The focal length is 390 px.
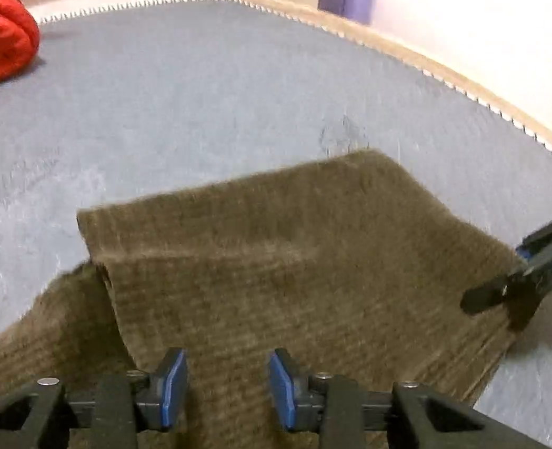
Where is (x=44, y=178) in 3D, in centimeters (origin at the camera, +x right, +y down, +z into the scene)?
(-25.0, -5.6, 36.9)

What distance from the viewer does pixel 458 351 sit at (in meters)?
0.21

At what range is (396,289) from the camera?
0.24m

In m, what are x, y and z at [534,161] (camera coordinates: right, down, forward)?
(0.504, -0.131, 0.624)

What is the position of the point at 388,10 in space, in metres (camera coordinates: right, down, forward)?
(0.433, -0.800, 1.250)

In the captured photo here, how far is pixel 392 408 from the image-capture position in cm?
8.8

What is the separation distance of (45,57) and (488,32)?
127.9 centimetres

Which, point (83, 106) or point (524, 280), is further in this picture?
point (83, 106)

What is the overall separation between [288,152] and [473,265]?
0.26 m

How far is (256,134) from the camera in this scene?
1.610ft

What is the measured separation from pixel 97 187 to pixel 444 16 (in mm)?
1274

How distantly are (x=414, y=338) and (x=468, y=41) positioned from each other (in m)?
1.25

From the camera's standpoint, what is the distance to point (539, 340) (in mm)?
291

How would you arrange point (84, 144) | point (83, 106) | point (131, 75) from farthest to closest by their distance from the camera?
point (131, 75), point (83, 106), point (84, 144)

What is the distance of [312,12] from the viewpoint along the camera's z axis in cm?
113.1

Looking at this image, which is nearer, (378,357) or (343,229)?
(378,357)

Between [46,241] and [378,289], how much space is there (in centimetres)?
27.5

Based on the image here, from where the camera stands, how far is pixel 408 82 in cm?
80.9

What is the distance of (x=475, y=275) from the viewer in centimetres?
27.1

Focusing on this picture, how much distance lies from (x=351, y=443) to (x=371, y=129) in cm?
54.3

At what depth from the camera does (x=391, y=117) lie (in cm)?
61.5

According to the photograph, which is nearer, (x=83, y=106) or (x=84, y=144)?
(x=84, y=144)

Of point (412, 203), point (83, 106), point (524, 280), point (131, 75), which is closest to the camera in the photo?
point (524, 280)
